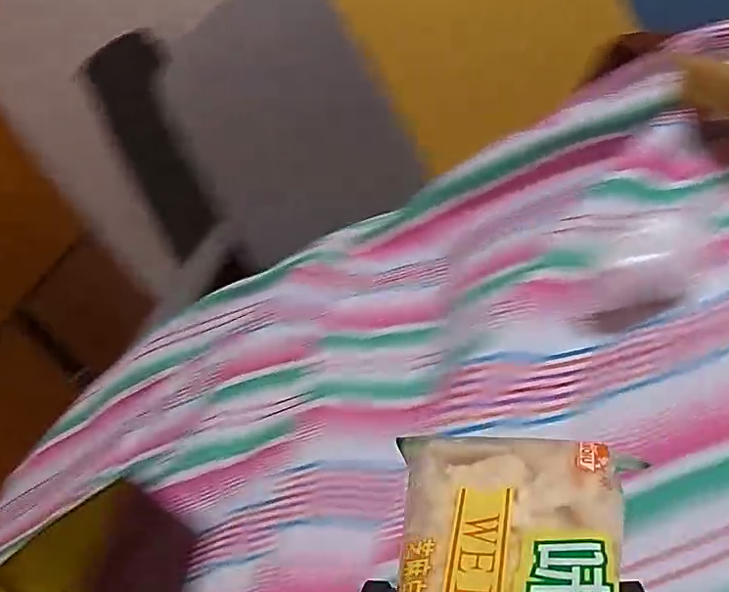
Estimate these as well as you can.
How far back from the lens is the point at (279, 566)? Give it in inches. Leave out the unit.
=> 9
What's the depth to the point at (386, 275)? Give it in inches. Leave out the unit.
=> 16
What distance is there between the point at (386, 275) and the point at (43, 384)? Give it in inches. Leave out the unit.
=> 40
Please report the distance between the lens and the point at (421, 41). Give it in inches. Leave out the unit.
=> 33
quick q: the point at (560, 292) farther from cam than the point at (205, 151)? Write 1 for yes and 0 for no.
=> 0
Of the point at (165, 466) and the point at (43, 384), which has the smaller depth?
=> point at (165, 466)
